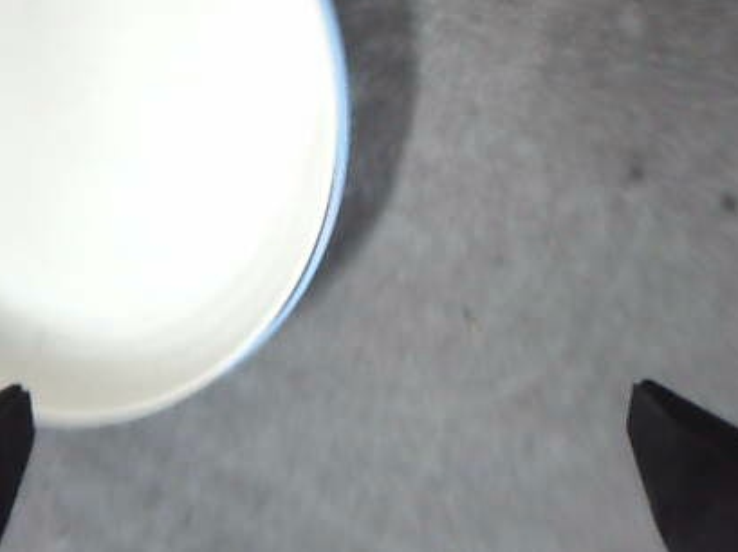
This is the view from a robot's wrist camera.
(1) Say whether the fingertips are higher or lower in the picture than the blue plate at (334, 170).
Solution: lower
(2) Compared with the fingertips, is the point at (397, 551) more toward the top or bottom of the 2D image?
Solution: bottom
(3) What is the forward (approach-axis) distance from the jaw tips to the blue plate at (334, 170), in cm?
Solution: around 12.6 cm
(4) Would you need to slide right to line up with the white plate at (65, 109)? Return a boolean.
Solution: false
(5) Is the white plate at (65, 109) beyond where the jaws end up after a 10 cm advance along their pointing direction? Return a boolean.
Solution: true
